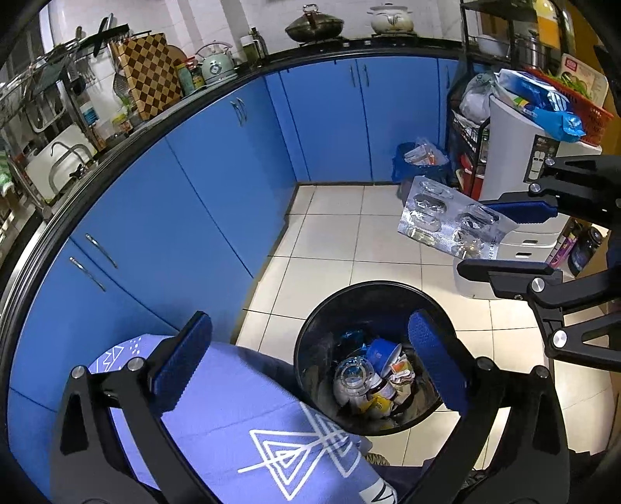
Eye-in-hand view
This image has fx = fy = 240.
### How far apart, point to point, are the spot at (196, 175) and the spot at (186, 400) (centimeters)?
63.7

### Need depth of the spot at (285, 424) from the camera. Report lengths in centimeters.
18.4

### Could you tell me how far apart the spot at (143, 137) and the spot at (285, 424) really are (centimeters)?
66.2

### Work out how far the spot at (196, 175) is from the camera's viewpoint. Report lengths in centimeters.
65.6

### How distant is the spot at (368, 370) from the spot at (276, 56) (centimeters)?
177.9

### Next: depth of the spot at (276, 56) minus depth of the spot at (368, 370). Report lengths in centimeters.
80.2

### Answer this for the image: the spot at (249, 90) closer to the camera than the spot at (143, 137)?
no

